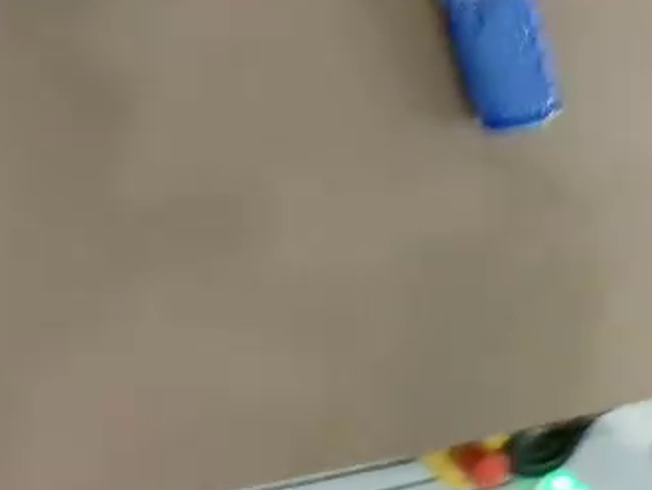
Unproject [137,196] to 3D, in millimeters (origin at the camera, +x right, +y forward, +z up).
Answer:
(-100, 373, 27)

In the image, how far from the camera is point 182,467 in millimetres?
435

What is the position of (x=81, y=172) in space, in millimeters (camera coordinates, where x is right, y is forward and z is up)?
(-125, 353, 39)

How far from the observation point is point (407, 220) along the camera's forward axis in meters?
0.472

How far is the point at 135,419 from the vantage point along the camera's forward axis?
41.0cm

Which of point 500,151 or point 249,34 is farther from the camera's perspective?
point 500,151

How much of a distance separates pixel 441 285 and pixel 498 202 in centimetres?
7.3

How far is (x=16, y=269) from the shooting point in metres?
0.350

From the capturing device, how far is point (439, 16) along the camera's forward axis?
435 millimetres

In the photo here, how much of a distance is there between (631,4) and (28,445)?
0.498 m

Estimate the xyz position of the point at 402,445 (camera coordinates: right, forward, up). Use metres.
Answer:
(0.057, 0.525, -0.151)

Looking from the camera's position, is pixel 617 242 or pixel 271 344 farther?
pixel 617 242

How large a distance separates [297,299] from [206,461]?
12.0 cm

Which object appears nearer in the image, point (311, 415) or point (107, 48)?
point (107, 48)

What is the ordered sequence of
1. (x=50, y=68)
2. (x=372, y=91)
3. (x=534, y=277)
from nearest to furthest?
(x=50, y=68), (x=372, y=91), (x=534, y=277)

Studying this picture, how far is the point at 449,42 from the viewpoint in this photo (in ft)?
1.458

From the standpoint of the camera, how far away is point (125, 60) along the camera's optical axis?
1.139 ft

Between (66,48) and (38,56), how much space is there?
0.014 m

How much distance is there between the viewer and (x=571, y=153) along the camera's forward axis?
0.505 m

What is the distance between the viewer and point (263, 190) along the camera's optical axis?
1.350ft

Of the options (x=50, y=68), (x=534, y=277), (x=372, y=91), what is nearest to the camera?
(x=50, y=68)

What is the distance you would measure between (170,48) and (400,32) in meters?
0.144

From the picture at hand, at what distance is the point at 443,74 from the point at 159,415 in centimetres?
27.9
